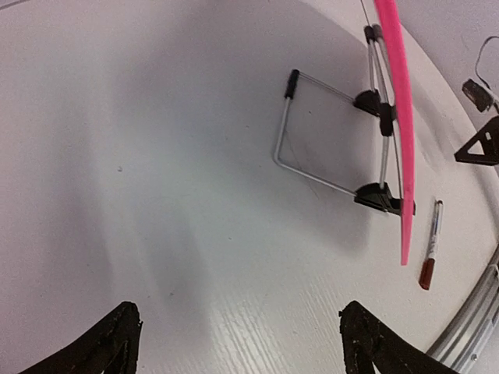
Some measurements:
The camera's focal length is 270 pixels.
Question: How far across, left or right, is the marker seen at 426,272 from the jaws?
A. right by 23.3cm
B. left by 23.3cm
Answer: A. right by 23.3cm

Question: How far in the gripper's pointing direction does the marker seen at 426,272 lie beyond the fingertips?
A. 1.4cm
B. 6.3cm
C. 13.2cm
D. 3.0cm
Answer: C. 13.2cm

